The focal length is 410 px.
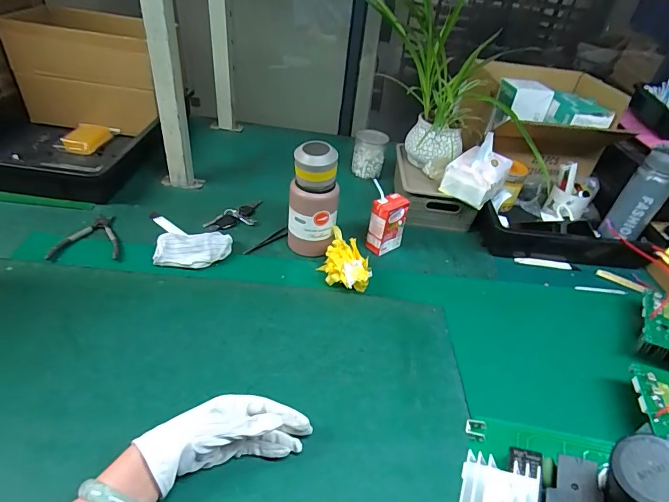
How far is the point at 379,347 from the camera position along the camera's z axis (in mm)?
619

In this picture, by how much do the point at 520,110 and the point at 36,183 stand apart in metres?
1.07

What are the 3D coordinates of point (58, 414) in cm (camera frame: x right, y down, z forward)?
(-32.9, 19.5, 49.2)

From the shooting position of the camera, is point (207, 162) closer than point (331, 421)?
No

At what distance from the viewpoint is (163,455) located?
0.40 m

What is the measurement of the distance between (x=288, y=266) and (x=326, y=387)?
254 mm

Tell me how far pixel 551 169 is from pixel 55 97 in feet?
3.92

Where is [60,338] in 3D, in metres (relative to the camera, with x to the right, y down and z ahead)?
(-0.377, 0.121, 0.567)

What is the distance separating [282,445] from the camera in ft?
1.52

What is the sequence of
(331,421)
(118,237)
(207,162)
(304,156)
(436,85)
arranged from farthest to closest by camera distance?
(207,162) → (436,85) → (118,237) → (304,156) → (331,421)

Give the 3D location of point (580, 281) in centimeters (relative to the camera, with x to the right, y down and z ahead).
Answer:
(49.2, 6.1, 80.3)

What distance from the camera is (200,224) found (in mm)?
804

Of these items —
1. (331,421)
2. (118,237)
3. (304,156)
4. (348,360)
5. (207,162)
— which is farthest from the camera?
(207,162)

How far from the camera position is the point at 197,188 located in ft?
3.00

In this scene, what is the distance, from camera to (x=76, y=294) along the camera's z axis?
0.62 meters

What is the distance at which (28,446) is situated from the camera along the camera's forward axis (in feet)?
1.51

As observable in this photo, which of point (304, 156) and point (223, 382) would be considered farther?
point (304, 156)

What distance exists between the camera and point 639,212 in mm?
811

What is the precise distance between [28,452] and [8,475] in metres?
0.03

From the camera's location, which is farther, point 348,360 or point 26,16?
point 26,16

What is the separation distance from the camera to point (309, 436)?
19.57 inches

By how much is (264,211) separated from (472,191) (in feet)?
1.42

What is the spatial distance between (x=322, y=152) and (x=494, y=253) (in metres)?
0.43
